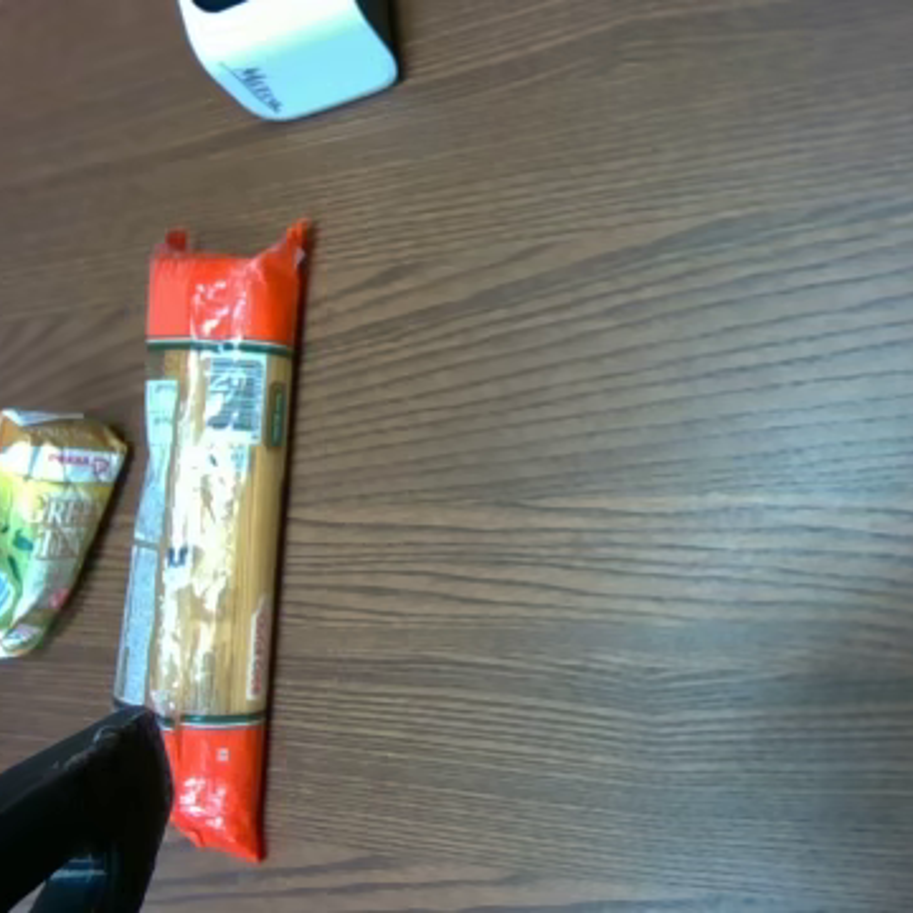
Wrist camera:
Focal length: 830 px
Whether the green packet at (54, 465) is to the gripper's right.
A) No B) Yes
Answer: A
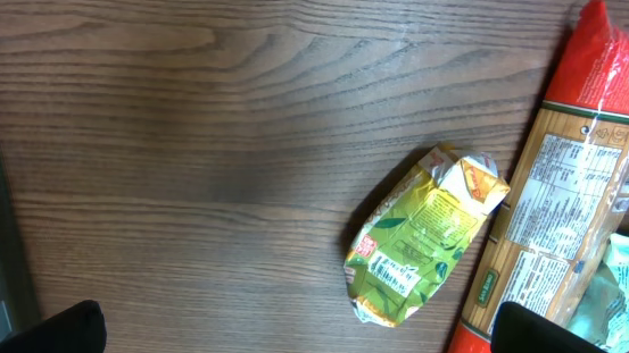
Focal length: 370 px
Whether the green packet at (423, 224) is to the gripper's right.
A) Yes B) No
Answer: A
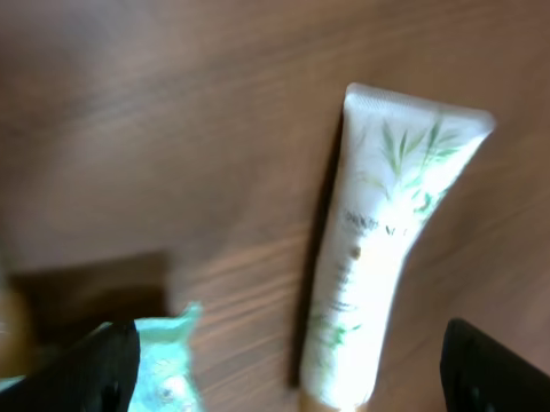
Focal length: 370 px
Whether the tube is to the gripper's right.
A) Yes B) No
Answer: A
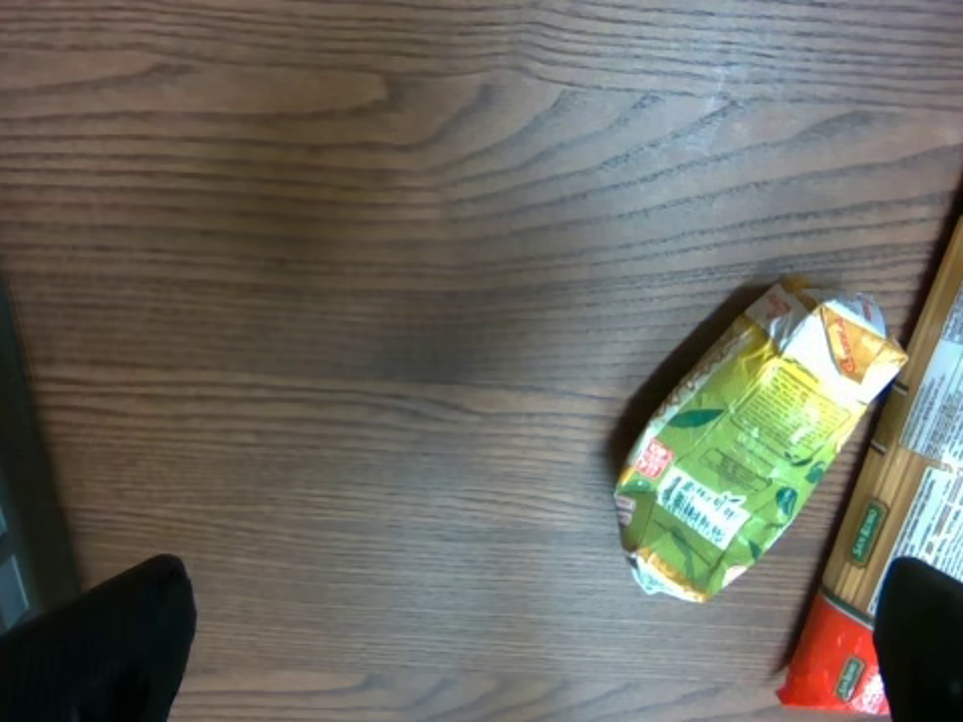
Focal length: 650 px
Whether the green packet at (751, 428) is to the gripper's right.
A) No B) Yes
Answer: B
